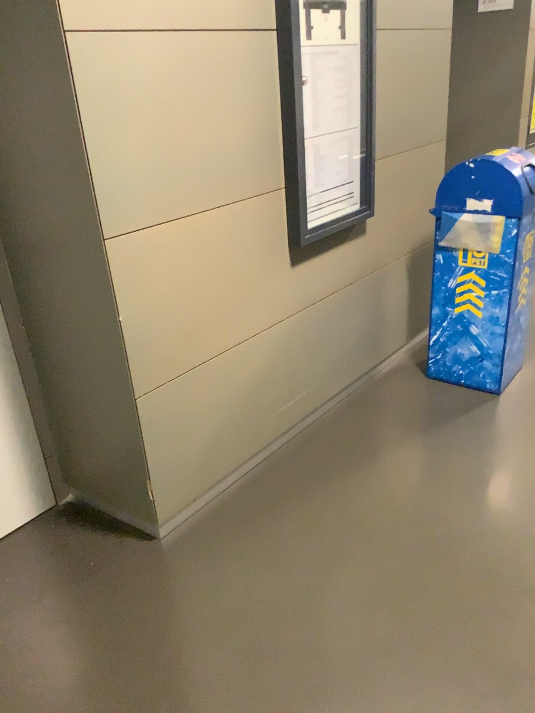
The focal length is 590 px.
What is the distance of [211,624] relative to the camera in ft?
5.74

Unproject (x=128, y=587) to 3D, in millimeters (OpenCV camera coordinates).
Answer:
(-443, 766, 1897)

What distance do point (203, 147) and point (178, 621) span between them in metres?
1.44

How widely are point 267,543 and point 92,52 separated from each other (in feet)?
5.18

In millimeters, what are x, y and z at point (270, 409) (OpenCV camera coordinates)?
(16, 250, 2439)

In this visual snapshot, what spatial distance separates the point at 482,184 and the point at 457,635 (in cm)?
177

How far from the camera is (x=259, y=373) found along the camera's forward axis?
7.63ft

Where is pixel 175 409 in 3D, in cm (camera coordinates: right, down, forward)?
(-31, 21, 200)

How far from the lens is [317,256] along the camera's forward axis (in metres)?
2.44

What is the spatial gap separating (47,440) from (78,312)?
2.10 feet

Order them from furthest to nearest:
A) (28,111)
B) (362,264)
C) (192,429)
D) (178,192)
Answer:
(362,264)
(192,429)
(178,192)
(28,111)

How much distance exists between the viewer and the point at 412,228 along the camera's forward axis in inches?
119

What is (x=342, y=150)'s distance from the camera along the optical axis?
2367 millimetres

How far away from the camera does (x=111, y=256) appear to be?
1680 millimetres

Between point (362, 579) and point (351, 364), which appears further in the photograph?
point (351, 364)

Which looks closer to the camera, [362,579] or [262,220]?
[362,579]

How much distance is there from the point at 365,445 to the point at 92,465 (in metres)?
1.13

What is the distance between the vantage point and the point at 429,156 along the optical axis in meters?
3.01

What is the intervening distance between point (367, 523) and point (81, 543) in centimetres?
102

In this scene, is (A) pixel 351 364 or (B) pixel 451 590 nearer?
(B) pixel 451 590

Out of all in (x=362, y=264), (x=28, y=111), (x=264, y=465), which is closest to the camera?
(x=28, y=111)

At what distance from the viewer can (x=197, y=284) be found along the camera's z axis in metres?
1.96

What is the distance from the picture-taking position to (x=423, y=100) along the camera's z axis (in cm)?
283
